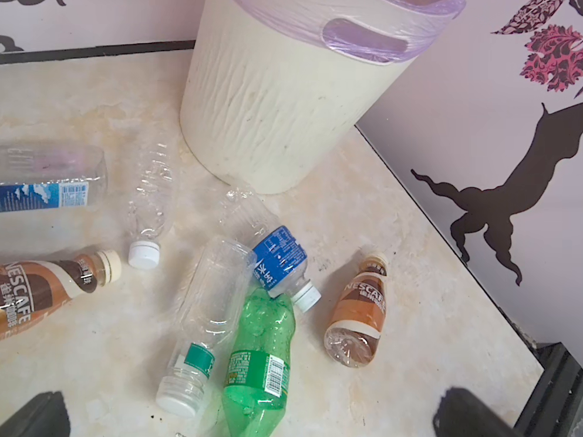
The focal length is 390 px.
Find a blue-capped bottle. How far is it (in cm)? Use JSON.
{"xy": [20, 185], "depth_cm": 37.7}
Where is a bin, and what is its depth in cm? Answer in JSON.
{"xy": [266, 97], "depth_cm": 42.7}
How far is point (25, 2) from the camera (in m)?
0.52
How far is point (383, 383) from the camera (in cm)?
48.4
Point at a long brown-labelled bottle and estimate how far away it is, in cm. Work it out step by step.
Pixel: (7, 308)
Edges: (9, 263), (27, 328)
Span in the image = sqrt((27 - 9)^2 + (328 - 263)^2) = 67 px
Real span ≈ 5.3 cm
Distance = focal length * real span / span in the image = 390 * 5.3 / 67 = 30.9 cm
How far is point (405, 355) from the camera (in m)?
0.52
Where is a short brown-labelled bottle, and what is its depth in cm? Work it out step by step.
Pixel: (357, 312)
Edges: (335, 302), (385, 318)
Span in the image = sqrt((385 - 335)^2 + (318 - 302)^2) = 52 px
Real span ≈ 5.8 cm
Distance = focal length * real span / span in the image = 390 * 5.8 / 52 = 43.5 cm
